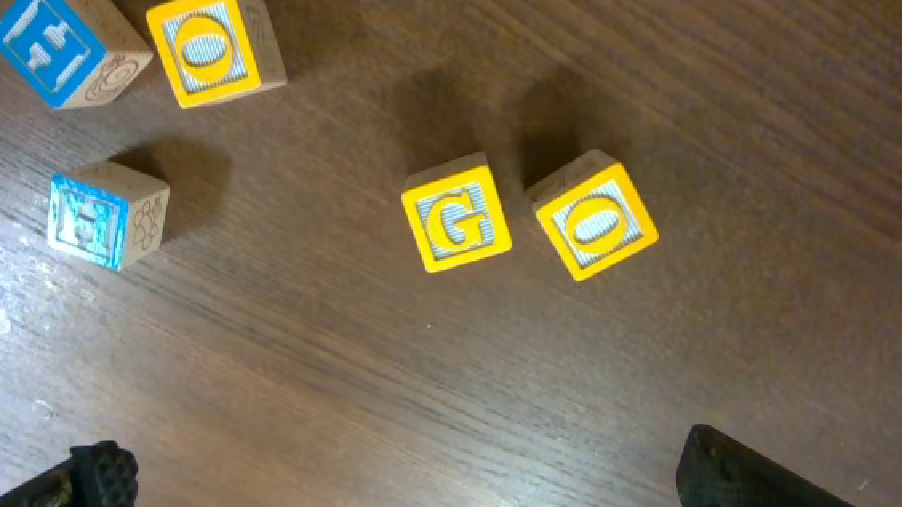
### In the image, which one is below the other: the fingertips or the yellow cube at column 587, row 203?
the fingertips

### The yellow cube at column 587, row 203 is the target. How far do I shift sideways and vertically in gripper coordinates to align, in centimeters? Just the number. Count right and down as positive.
(+6.4, -2.2)

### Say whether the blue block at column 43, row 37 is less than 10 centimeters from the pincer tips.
no

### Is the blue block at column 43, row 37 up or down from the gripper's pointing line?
up

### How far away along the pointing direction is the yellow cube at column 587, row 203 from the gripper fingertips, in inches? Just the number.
3.6

